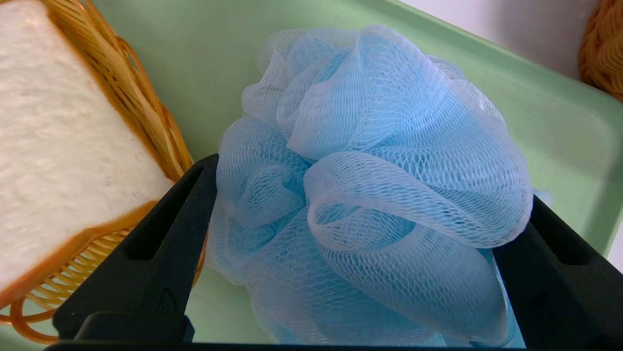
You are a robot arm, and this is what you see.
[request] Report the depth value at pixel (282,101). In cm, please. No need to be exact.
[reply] 10 cm
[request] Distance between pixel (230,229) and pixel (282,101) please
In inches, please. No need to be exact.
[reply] 2 in
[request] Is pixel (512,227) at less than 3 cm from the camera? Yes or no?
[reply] no
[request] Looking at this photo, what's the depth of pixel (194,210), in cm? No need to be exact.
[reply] 9 cm
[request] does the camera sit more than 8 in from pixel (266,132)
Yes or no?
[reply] no
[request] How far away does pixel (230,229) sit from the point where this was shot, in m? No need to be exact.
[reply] 0.11 m
